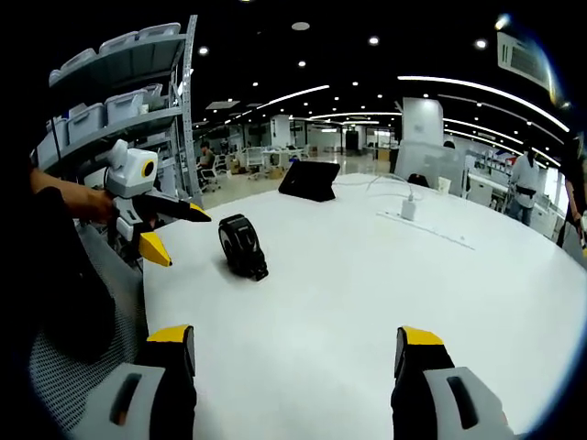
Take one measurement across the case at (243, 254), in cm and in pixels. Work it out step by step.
Actual size ~ 10.3 cm
Edge pixels: (230, 216), (251, 276)
Apparent size = sqrt((251 - 230)**2 + (276 - 216)**2) = 64 px
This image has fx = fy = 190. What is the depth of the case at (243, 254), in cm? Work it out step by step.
Depth = focal length * actual size / apparent size = 190 * 10.3 / 64 = 30.6 cm
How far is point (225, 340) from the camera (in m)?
0.19
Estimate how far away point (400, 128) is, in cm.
423.3
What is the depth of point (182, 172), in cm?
133.2
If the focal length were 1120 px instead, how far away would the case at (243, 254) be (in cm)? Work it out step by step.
Depth = focal length * actual size / apparent size = 1120 * 10.3 / 64 = 180.2 cm
